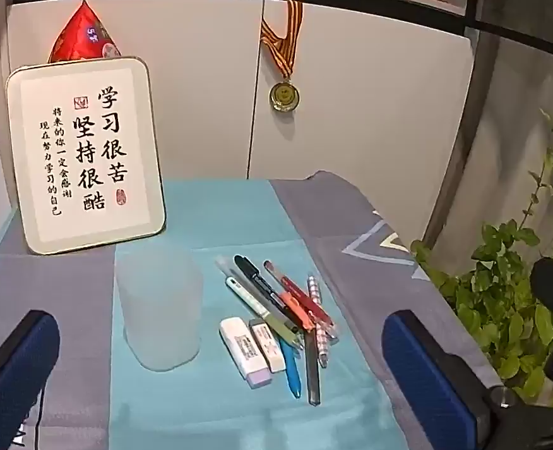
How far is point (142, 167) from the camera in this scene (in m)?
0.48

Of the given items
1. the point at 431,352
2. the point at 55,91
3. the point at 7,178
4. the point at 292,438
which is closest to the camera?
the point at 431,352

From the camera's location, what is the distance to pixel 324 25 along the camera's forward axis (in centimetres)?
71.5

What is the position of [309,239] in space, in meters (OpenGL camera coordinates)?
(0.046, -0.020, -0.550)

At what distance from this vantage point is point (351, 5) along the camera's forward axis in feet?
2.37

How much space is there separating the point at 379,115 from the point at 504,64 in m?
0.39

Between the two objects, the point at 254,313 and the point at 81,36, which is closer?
the point at 254,313

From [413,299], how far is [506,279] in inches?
9.63

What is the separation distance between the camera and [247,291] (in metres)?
0.43

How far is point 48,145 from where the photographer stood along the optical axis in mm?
414

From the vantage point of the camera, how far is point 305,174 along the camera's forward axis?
90.0 cm

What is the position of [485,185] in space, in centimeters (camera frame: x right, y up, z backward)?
(58.0, 9.9, -95.1)

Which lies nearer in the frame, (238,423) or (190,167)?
(238,423)

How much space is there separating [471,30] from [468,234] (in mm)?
556

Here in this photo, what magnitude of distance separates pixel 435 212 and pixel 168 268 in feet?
3.02

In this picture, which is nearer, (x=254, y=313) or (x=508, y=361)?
(x=254, y=313)

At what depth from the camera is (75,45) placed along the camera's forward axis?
21.55 inches

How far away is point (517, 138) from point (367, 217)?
541 millimetres

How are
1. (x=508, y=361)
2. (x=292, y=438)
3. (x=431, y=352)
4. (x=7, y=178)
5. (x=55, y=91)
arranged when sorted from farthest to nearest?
(x=7, y=178) → (x=508, y=361) → (x=55, y=91) → (x=292, y=438) → (x=431, y=352)

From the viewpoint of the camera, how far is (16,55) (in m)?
0.60

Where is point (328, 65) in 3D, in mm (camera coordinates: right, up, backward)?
(117, 332, -764)

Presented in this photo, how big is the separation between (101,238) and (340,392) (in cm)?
34.4

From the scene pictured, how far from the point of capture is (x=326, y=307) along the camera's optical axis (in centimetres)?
44.3
